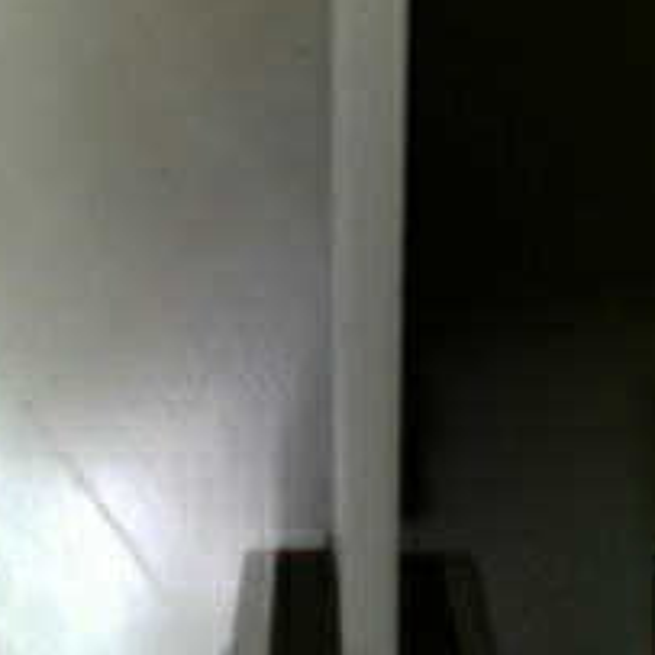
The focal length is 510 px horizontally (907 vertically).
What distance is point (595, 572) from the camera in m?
0.106

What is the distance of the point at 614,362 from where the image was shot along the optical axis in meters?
0.099

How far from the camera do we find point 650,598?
107mm

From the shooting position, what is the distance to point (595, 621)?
0.108 metres

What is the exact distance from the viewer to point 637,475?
0.336 ft

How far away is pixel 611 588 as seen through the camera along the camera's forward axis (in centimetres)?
10.6

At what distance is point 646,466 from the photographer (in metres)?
0.102

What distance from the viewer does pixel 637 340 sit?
0.098m

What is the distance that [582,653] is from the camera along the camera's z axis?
0.109m
